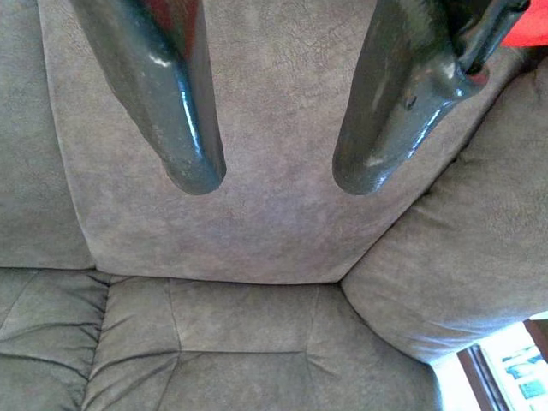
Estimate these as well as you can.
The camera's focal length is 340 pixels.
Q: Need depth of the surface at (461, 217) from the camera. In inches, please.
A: 17.1
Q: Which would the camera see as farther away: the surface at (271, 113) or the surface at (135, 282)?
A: surface at (135, 282)
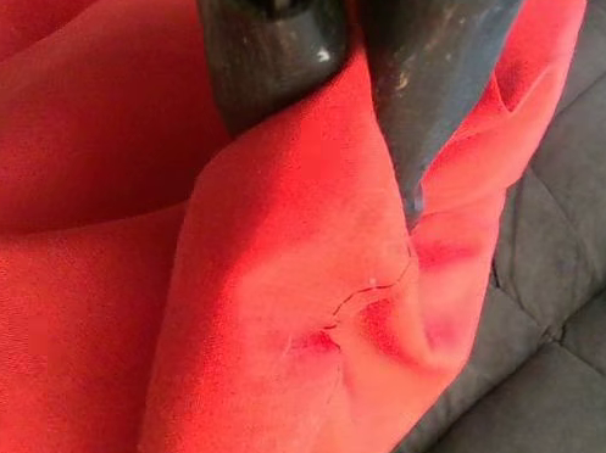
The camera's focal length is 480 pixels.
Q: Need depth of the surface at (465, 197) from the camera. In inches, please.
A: 4.2
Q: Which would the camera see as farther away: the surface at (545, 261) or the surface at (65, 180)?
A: surface at (545, 261)
